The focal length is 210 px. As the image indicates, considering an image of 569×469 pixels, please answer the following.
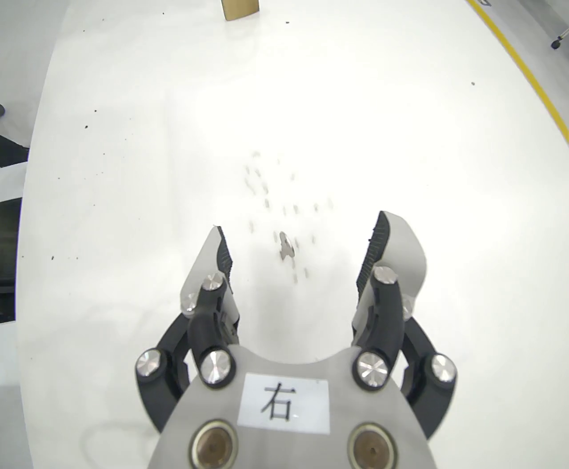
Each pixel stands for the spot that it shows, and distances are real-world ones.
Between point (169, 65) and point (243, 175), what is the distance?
16.9 centimetres

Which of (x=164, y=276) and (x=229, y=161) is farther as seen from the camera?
(x=229, y=161)

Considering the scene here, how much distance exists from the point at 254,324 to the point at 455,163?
0.722ft

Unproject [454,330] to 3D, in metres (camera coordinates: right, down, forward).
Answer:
(0.123, 0.077, 0.152)

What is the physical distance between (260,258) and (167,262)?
7.5 cm

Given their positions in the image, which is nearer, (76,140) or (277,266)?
(277,266)

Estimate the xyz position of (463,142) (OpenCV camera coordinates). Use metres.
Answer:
(0.167, -0.079, 0.195)

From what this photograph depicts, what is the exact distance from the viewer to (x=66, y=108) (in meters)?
0.214

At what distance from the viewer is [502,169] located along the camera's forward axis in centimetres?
18.8

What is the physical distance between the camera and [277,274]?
161 mm

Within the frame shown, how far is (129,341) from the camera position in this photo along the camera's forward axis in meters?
0.152

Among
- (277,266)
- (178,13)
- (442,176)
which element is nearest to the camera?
(277,266)

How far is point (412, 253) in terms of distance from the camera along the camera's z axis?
0.272ft

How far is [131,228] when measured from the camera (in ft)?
0.575

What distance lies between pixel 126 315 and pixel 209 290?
0.126m

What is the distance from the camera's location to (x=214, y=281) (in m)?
0.087

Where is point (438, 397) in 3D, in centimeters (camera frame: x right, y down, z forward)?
(4.5, 5.1, 6.0)

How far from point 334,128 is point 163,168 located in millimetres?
161

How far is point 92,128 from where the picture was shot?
0.674 ft

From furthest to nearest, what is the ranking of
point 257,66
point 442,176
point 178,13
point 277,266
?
point 178,13
point 257,66
point 442,176
point 277,266

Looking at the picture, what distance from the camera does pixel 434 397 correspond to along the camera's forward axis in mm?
60

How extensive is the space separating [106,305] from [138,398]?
7.3 centimetres
